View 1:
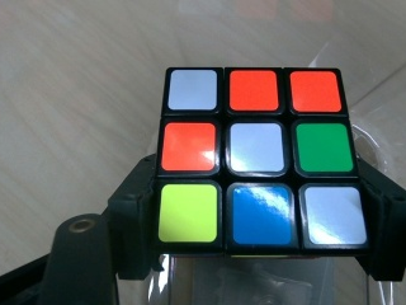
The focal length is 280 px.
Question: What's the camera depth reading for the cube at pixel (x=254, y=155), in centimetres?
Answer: About 7.9 cm.

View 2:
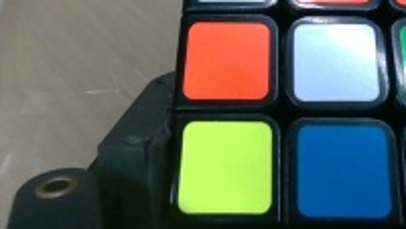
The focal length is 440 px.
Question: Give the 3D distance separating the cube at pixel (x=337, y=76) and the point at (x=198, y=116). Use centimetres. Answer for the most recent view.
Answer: About 2.6 cm.

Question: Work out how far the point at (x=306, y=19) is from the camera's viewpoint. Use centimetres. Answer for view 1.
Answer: About 15.9 cm.

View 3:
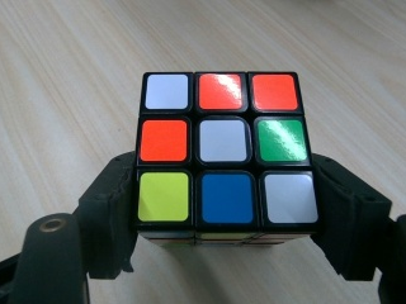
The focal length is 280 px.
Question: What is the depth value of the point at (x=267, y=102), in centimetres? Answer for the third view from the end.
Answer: About 8.4 cm.

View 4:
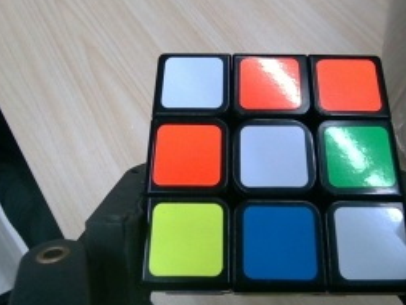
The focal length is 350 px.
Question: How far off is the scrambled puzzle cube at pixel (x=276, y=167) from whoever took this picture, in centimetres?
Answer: About 7.9 cm.

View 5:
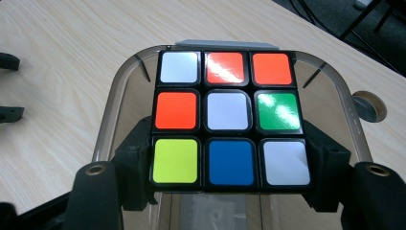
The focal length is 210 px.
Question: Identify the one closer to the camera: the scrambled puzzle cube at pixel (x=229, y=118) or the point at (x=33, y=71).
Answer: The scrambled puzzle cube at pixel (x=229, y=118).

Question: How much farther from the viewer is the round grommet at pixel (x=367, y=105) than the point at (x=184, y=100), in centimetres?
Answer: About 22.4 cm.

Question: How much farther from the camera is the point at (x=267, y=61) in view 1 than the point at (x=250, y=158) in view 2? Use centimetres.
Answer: 8.1 cm.

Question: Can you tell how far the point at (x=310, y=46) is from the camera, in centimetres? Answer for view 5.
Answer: About 33.0 cm.

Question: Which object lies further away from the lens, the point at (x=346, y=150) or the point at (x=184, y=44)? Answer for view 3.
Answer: The point at (x=184, y=44).

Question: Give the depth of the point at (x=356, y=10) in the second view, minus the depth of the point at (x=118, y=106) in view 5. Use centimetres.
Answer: -5.5 cm.

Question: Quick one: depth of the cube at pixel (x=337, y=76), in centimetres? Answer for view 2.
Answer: About 7.7 cm.

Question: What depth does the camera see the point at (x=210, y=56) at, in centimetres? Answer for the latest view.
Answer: About 9.0 cm.

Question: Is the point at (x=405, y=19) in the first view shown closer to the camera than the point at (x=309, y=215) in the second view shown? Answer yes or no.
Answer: No.

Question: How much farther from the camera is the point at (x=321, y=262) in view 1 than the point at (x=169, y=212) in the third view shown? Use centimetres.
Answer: 5.9 cm.

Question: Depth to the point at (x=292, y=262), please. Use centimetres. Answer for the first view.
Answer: About 13.6 cm.

